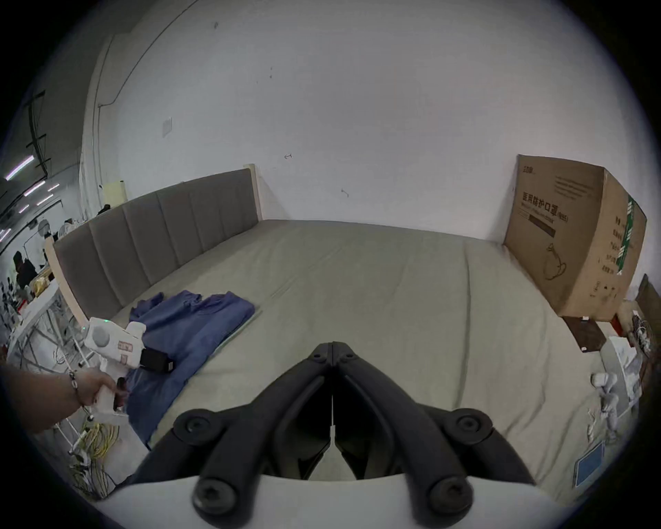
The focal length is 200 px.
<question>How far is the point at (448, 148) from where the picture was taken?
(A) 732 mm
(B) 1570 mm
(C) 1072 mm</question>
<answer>A</answer>
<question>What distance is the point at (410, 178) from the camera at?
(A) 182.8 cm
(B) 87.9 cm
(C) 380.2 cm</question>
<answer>B</answer>
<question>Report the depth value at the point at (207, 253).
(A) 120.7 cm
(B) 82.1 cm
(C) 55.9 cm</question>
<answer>B</answer>
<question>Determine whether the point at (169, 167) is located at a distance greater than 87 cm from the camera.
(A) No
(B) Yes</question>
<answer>B</answer>
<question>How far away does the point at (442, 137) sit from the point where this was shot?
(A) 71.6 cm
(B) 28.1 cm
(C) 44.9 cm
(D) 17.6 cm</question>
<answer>A</answer>
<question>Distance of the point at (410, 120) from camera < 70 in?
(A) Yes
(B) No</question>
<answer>A</answer>
